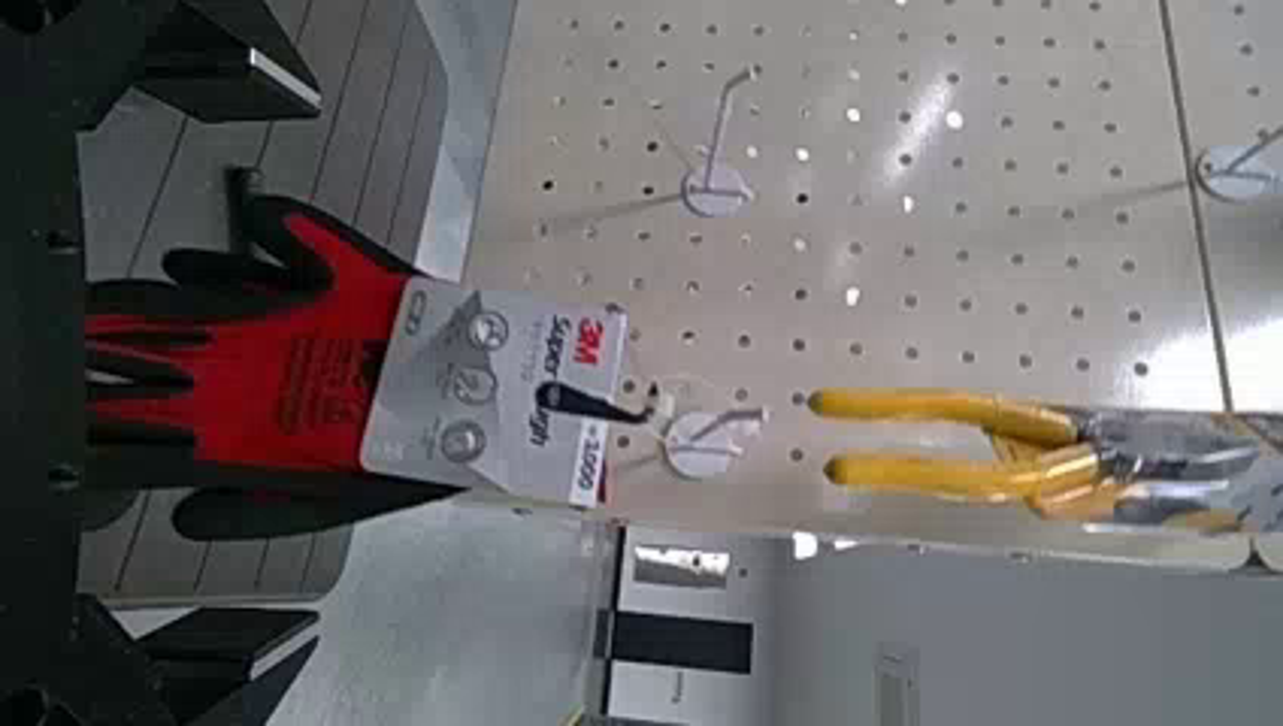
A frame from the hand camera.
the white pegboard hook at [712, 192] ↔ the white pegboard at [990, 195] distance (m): 0.15
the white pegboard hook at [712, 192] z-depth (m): 0.37
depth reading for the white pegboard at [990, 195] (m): 0.36
